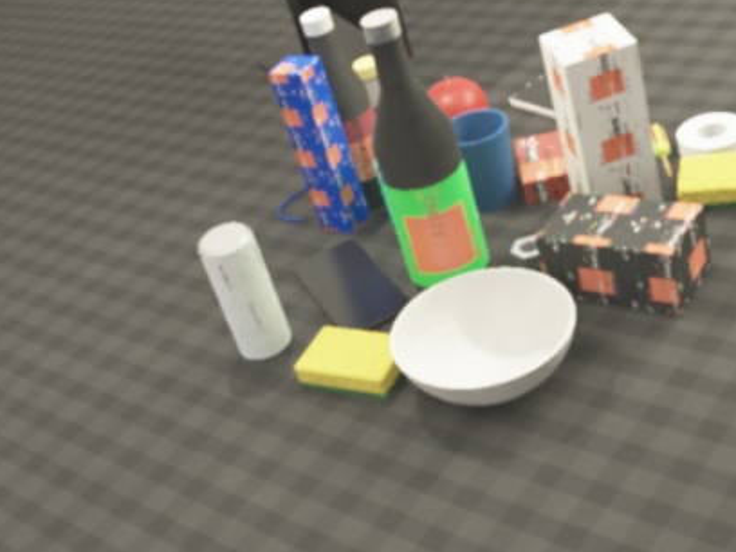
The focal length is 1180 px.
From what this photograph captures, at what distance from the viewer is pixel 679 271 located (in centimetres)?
103.3

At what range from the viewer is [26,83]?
197.1 cm

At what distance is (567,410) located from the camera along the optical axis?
994 millimetres

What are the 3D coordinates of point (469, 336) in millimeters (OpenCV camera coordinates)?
(93, 55, 1092)

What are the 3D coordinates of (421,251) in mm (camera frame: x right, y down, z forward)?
(49, -22, 1091)

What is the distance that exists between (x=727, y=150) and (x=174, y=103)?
839 mm

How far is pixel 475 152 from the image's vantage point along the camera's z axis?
3.977 feet

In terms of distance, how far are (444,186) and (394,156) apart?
0.06 meters

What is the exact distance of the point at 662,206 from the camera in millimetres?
1073

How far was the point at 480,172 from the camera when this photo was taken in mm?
1229

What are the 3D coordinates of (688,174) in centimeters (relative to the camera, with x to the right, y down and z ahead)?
(31.5, -10.1, 118.1)

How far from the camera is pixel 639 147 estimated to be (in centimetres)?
111.8

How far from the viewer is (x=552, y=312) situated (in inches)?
41.55

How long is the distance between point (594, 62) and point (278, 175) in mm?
511

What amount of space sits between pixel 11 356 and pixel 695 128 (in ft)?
2.54

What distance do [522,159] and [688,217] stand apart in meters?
0.27

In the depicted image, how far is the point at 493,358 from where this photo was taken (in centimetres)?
106.6
